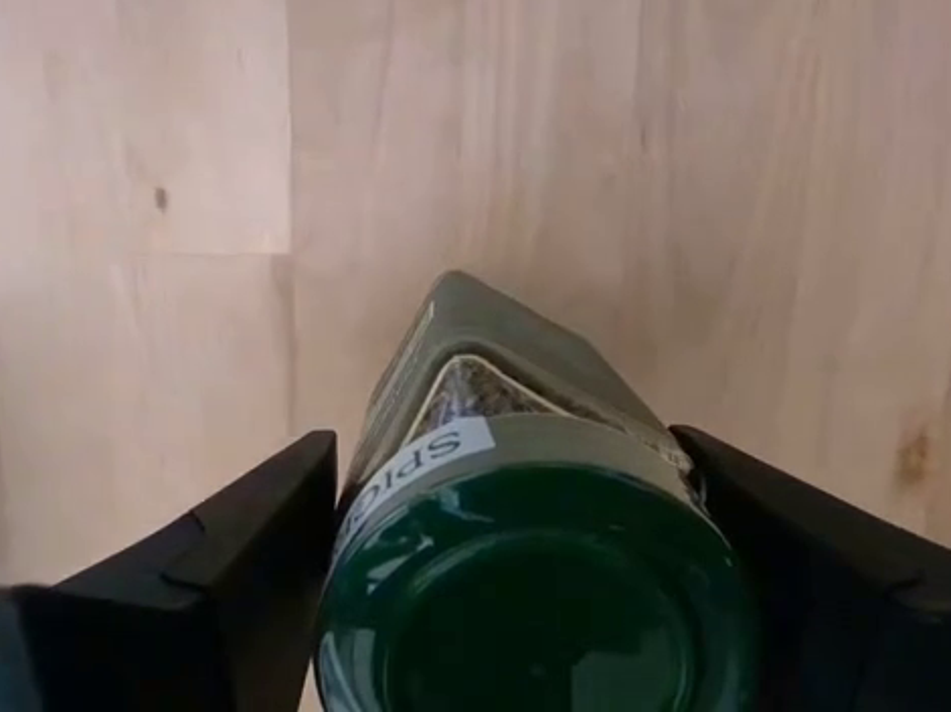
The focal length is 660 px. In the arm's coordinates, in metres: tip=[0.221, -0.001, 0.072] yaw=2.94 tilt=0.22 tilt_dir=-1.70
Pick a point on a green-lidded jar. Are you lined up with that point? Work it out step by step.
Green-lidded jar: at (523, 530)
Going straight down, the gripper lands at: (496, 470)
Error right in the image ≈ -0.001 m
Error up in the image ≈ 0.008 m (measured parallel to the ground, though from here the point appears below the landing spot)
Image right, in the arm's axes = (cos(yaw), sin(yaw)) = (cos(2.94), sin(2.94)) = (-0.980, 0.200)
Image up, in the arm's axes = (-sin(yaw), cos(yaw)) = (-0.200, -0.980)
Move = error right × image right + error up × image up = -0.001 × (-0.980, 0.200) + 0.008 × (-0.200, -0.980) = (-0.001, -0.008) m
Target = tip + move = (0.221, -0.001) + (-0.001, -0.008) = (0.220, -0.009) m
Distance to move = √((-0.001)² + (-0.008)²) = 0.008 m
Lined up (within 0.02 m)? 0.008 < 0.02, so yes
